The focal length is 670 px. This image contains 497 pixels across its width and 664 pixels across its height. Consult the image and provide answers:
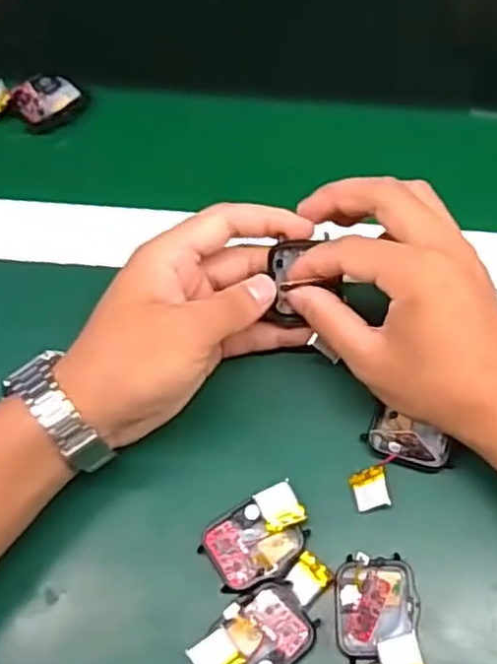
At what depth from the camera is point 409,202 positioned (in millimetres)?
306

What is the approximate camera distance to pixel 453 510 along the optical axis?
0.322 m

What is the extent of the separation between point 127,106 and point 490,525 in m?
0.363

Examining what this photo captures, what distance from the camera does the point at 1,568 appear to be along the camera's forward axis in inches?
12.98

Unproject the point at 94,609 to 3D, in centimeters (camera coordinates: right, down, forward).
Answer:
(-7.2, 13.4, 32.8)

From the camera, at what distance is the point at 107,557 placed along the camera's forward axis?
337mm

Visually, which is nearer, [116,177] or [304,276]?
[304,276]

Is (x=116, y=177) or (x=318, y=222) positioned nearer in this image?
(x=318, y=222)

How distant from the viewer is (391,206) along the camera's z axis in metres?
0.310

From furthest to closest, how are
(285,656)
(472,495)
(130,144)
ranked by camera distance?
(130,144)
(472,495)
(285,656)

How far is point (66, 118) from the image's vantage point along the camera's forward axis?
466 millimetres

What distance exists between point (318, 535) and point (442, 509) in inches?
2.54

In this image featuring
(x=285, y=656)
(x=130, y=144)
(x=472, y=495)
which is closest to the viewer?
(x=285, y=656)

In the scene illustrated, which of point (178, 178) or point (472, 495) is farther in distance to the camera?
point (178, 178)

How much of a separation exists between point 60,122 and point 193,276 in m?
0.189

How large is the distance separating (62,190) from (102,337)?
0.211 m

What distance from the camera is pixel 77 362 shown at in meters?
0.315

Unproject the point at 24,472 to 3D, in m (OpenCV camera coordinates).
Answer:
(-0.096, 0.063, 0.309)

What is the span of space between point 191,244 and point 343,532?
159 mm

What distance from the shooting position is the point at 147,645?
0.321m

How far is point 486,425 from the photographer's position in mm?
281

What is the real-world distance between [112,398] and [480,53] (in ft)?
3.096

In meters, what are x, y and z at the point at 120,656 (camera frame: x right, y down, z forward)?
(-0.059, 0.155, 0.319)
